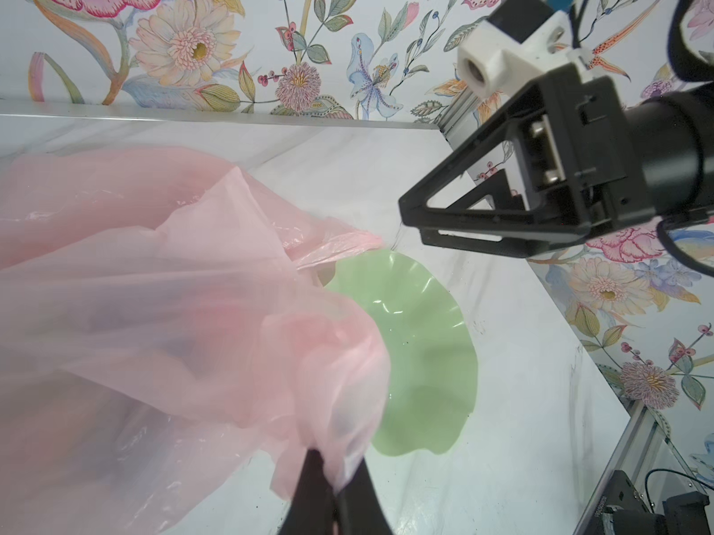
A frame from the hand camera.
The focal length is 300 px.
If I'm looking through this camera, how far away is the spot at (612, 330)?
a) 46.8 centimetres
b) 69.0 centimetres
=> b
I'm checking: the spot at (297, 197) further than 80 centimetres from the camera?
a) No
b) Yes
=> a
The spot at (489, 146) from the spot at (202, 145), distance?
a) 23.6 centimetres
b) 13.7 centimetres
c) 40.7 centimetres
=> c
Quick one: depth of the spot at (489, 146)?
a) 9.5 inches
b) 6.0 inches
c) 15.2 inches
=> b
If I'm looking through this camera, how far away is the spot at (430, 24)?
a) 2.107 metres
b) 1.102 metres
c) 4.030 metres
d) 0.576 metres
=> d
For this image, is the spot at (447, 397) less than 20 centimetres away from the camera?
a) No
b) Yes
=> a
